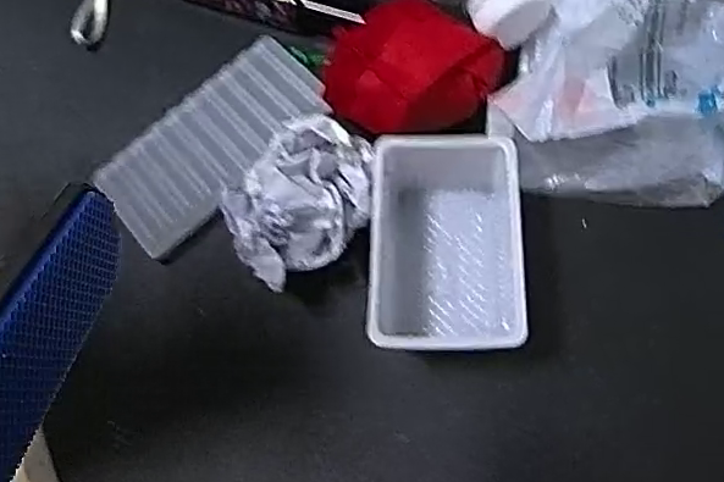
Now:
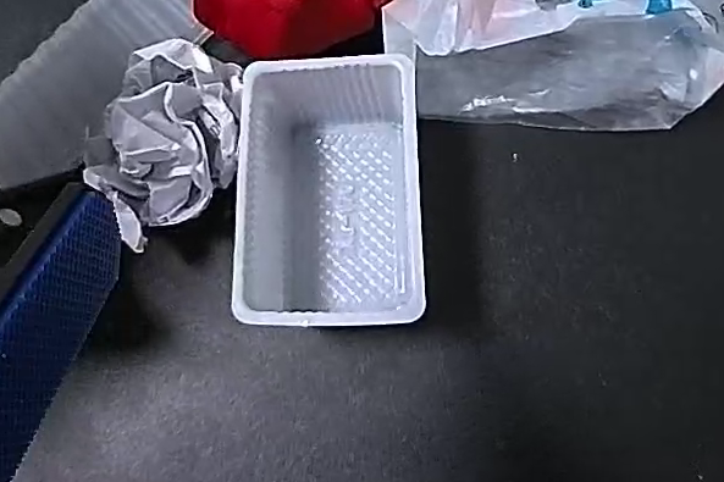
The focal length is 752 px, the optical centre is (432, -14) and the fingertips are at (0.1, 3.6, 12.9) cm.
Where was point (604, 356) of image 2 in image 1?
[661, 386]
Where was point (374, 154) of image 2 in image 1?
[472, 216]
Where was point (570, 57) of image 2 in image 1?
[636, 146]
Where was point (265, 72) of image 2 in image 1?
[393, 146]
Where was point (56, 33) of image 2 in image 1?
[186, 101]
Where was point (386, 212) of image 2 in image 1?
[491, 260]
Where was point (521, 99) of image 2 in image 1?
[593, 178]
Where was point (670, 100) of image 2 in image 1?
[709, 182]
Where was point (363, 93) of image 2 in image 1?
[468, 167]
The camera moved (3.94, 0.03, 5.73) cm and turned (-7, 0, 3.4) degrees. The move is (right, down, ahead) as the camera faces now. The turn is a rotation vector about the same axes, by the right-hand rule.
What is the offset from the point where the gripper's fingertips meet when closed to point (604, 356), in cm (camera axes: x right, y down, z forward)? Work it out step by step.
In image 1: (661, 386)
Lens distortion: too large to triangulate
Depth by eye ≈ 20.5 cm
Right of the camera ≈ 5.3 cm
Down from the camera ≈ 11.3 cm
From the fingertips = (right, down, depth) - fingertips = (5.3, 11.3, 20.5) - (0.1, 3.6, 12.9) = (5.2, 7.7, 7.6) cm
If I closed now, would that point be between the fingertips? no
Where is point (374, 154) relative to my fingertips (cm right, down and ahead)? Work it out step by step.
In image 1: (472, 216)
Lens distortion: small
Without the rotation = (472, 216) rotated by (7, 0, -3.4) degrees = (481, 116)
Shift in x = 481 - 374 = 107 px
Pixels from centre = 481 - 432 = 49 px
Depth = (focal length * move right - pixels from centre * move ahead) / shift = (752 * 3.94 - 49 * 5.73) / 107 = (2962.88 - 280.77) / 107 = 2682.11 / 107 = 25.1 cm
Right of the camera = (x - centre x) * depth / focal length = (374 - 432) * 25.1 / 752 = -1.9 cm
Down from the camera = (y - centre y) * depth / focal length = (154 - (-14)) * 25.1 / 752 = 5.6 cm
From the fingertips = (right, down, depth) - fingertips = (-1.9, 5.6, 25.1) - (0.1, 3.6, 12.9) = (-2.0, 2.0, 12.2) cm
If I closed now, would that point be between the fingertips? no
